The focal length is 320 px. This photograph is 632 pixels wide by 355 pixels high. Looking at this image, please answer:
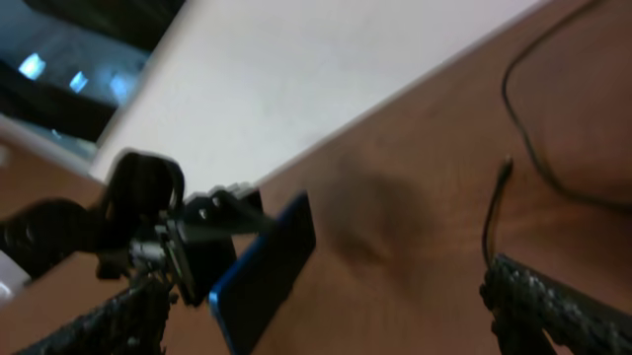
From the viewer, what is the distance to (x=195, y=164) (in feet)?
2.86

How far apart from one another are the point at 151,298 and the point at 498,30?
1.847 feet

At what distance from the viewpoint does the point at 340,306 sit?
0.43 meters

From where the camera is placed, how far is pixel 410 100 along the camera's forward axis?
54.1cm

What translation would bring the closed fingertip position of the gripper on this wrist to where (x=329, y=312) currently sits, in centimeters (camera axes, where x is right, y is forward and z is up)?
(2.3, 34.3, -15.2)

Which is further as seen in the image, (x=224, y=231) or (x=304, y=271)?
(x=304, y=271)

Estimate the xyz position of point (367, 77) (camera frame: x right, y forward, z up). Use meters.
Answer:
(0.103, 0.598, 0.185)

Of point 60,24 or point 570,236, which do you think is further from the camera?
point 60,24

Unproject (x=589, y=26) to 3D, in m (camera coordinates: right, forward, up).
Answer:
(0.323, 0.371, 0.176)

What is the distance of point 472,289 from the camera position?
31.9 centimetres

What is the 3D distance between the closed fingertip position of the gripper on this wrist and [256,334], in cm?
19.7

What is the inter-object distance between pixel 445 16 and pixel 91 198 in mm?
973

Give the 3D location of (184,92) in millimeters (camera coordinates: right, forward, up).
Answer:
(-278, 689, 181)

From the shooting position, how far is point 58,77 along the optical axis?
0.75m

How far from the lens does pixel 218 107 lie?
70.9 cm

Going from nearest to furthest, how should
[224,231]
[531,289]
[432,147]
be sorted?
[531,289] < [224,231] < [432,147]

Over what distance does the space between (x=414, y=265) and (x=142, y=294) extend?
34.8 cm

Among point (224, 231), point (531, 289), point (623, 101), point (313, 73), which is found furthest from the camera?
point (313, 73)

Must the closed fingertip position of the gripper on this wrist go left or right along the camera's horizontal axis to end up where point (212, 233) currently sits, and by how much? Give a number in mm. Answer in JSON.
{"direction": "left", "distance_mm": 80}

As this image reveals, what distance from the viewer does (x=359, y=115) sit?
632mm

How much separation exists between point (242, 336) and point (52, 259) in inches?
7.02

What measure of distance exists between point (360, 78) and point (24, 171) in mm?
860

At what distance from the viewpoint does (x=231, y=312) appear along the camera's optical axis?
23.3 centimetres

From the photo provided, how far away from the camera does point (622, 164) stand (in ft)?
0.92

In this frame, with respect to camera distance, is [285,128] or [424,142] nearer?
[424,142]

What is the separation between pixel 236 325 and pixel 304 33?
1.554ft

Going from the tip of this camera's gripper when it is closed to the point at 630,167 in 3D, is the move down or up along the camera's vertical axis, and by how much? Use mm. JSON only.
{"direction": "up", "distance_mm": 43}
